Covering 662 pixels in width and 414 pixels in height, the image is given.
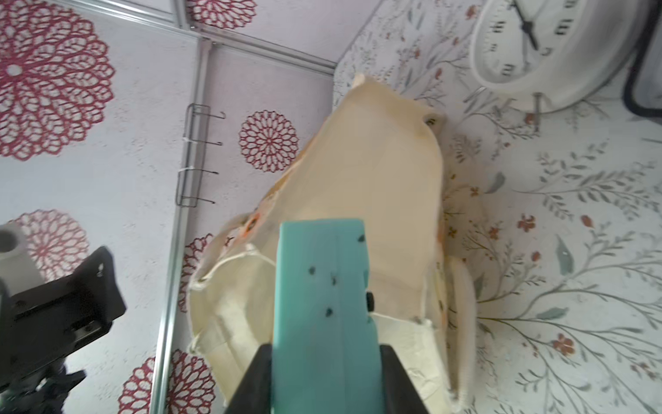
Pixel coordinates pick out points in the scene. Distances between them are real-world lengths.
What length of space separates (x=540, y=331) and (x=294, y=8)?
739 mm

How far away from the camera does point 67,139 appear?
2.159 ft

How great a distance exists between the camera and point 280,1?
66.5cm

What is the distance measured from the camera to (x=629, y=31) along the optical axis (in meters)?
0.209

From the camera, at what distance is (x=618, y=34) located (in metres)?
0.209

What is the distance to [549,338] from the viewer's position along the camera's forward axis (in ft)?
0.825

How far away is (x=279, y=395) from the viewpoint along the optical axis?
0.080m

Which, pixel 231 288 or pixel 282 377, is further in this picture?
pixel 231 288

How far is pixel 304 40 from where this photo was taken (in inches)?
31.33

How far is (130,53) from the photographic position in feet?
2.327

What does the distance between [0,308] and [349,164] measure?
1.068ft

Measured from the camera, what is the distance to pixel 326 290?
0.299ft

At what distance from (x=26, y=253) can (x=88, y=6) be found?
0.673m

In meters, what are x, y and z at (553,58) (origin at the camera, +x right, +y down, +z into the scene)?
(0.165, -0.104, 0.216)

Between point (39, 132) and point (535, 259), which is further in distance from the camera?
point (39, 132)

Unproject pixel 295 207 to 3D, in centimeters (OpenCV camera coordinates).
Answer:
(-2.8, 0.0, 22.9)

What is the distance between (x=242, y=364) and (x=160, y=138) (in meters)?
0.579

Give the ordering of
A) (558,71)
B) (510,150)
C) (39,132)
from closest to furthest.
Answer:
(558,71), (510,150), (39,132)

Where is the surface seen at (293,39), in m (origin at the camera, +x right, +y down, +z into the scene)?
(-0.104, -0.435, 0.794)

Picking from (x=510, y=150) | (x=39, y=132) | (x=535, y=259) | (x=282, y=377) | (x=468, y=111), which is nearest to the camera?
(x=282, y=377)

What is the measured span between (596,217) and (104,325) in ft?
1.562

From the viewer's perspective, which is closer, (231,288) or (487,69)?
(487,69)

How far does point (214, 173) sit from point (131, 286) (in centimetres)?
31.9
